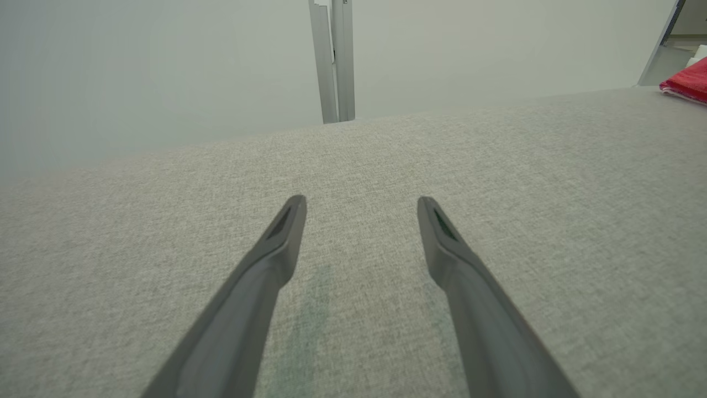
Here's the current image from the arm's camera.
- farther object (the point at [649, 127] | the point at [217, 251]): The point at [649, 127].
- the metal post located at [332, 60] vs the point at [203, 223] farther: The metal post located at [332, 60].
- distance camera to the point at [184, 182]: 193mm.
- depth to the point at [467, 296]: 64mm.
- the point at [507, 230] depth from viewpoint: 137mm.
- range to the point at [217, 232]: 147mm.
- point-to-point distance the point at [649, 127]–the metal post located at [332, 60]: 491mm.
